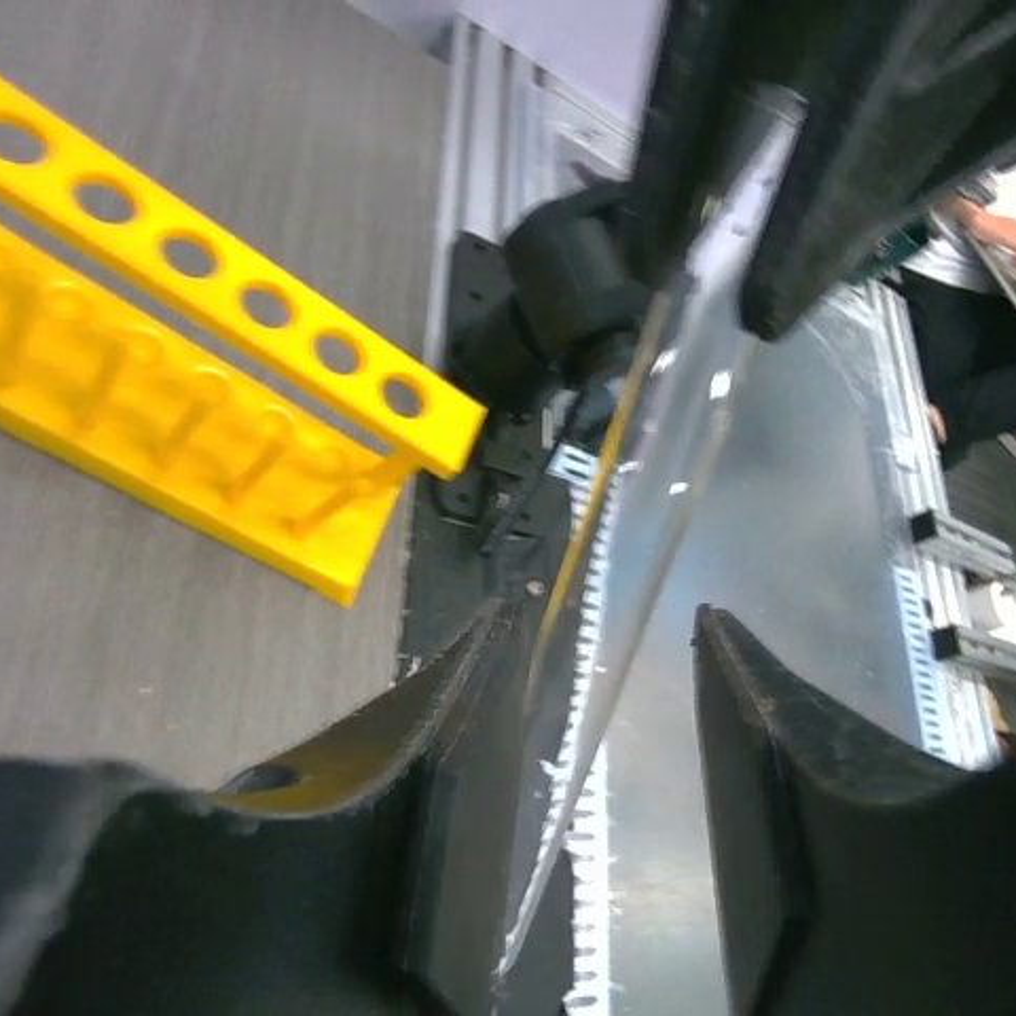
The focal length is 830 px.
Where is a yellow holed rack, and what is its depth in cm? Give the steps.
Pixel: (53, 358)
Edges: (66, 460), (223, 229)
Size in pixels = √((223 − 66)² + (460 − 229)²) = 279 px
Actual size ≈ 11.6 cm
Depth = focal length × actual size / size in pixels = 830 × 11.6 / 279 = 34.5 cm
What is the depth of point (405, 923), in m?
0.067
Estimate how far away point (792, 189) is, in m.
0.111
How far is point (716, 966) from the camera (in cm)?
46.5
